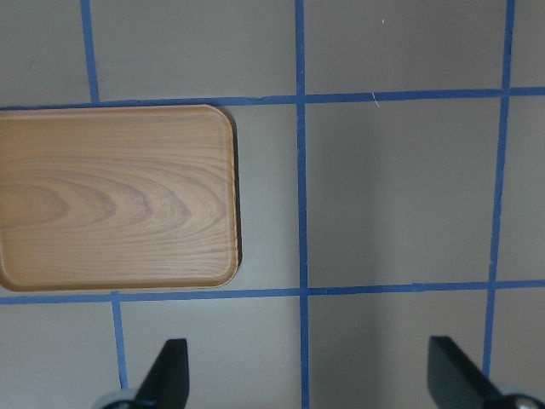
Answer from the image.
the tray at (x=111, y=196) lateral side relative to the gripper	Left
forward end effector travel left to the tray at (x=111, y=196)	32.5 cm
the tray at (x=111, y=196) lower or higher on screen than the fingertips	Higher
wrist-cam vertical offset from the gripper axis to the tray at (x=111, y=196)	3.2 cm up
